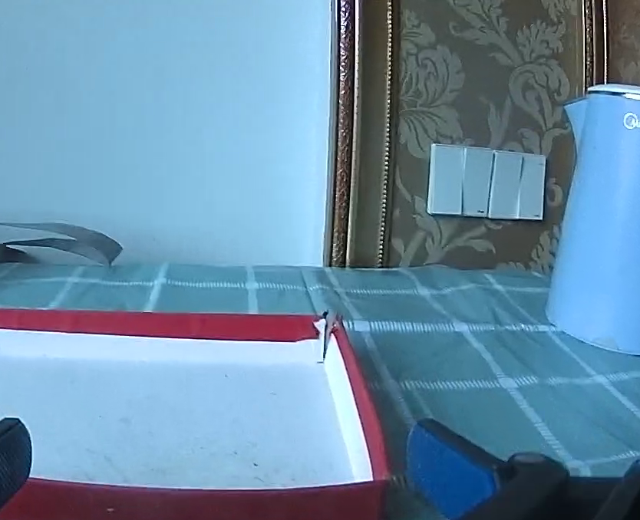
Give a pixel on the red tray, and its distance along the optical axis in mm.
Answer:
(102,498), 198 mm

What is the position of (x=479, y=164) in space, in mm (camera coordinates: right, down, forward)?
(212, -125, 728)

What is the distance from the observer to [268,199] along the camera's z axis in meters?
0.78

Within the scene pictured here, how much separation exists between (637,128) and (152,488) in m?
0.47

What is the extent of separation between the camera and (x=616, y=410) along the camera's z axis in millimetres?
360

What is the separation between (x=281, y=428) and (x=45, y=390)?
0.15m

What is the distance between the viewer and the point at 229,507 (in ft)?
0.68

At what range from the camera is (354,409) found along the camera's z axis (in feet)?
1.00

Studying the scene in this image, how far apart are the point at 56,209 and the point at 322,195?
1.210 feet

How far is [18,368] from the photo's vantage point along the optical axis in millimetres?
343

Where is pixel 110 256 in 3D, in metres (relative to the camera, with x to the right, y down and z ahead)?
(-0.230, -0.005, 0.603)

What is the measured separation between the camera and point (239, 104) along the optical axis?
29.22 inches

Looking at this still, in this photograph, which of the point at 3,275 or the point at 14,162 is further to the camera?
the point at 14,162

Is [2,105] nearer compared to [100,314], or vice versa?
[100,314]

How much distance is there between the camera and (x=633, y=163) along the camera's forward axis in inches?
17.70

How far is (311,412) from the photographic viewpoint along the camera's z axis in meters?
0.34

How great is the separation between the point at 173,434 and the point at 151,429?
0.01 metres

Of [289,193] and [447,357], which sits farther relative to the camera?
[289,193]
